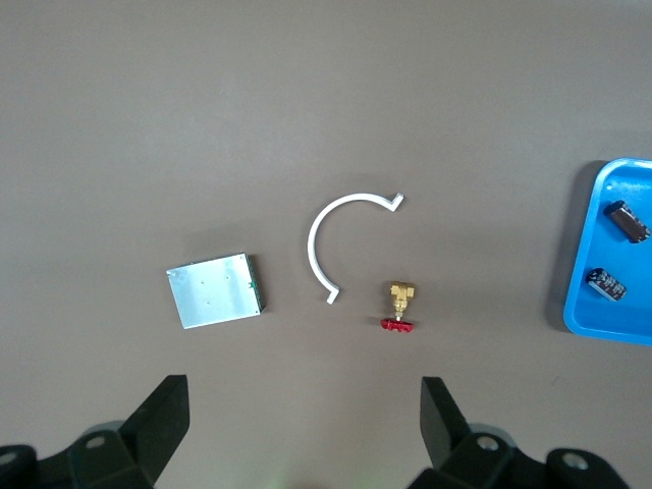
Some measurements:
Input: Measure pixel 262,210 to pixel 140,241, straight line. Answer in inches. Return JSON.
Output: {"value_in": 8.4}
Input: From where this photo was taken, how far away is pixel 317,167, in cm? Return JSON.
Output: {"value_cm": 60.4}
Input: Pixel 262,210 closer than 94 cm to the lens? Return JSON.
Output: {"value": true}
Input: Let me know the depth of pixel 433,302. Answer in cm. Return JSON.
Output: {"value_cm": 62.5}
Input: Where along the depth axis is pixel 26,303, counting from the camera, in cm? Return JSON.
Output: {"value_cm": 67.7}
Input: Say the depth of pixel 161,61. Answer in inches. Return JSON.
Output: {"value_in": 23.4}
